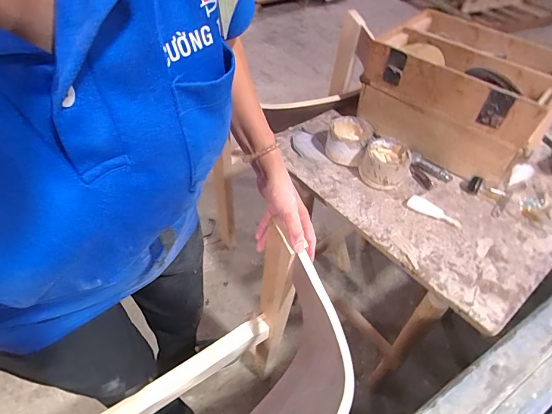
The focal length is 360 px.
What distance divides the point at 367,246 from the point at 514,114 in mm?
864

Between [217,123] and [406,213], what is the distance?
17.20 inches

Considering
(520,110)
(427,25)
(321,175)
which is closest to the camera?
(520,110)

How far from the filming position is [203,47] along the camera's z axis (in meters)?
0.24

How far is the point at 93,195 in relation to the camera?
0.23 m

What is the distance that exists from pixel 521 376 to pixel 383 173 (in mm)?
352

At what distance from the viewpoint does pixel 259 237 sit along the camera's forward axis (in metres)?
0.55

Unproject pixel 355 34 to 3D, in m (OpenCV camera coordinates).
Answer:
(0.233, -0.495, 1.047)

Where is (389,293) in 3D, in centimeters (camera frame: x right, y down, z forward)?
(40.2, 30.6, 122.4)

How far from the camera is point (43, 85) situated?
17.7 centimetres

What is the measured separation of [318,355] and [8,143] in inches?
16.00

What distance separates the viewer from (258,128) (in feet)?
1.57

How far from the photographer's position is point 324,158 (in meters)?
0.70

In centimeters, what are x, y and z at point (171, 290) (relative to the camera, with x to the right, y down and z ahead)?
(-18.0, 14.6, 62.7)

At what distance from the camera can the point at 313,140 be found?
72.9cm

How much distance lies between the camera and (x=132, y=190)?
243 mm

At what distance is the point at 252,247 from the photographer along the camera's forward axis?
4.421ft

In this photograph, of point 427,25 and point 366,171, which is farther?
point 427,25

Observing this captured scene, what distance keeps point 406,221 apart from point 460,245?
9.1 centimetres

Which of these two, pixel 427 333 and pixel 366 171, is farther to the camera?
pixel 427 333

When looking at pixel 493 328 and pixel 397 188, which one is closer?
pixel 493 328

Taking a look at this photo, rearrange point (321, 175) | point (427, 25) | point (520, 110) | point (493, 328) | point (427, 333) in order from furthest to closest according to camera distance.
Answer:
point (427, 333) → point (427, 25) → point (321, 175) → point (520, 110) → point (493, 328)

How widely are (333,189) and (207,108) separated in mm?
421
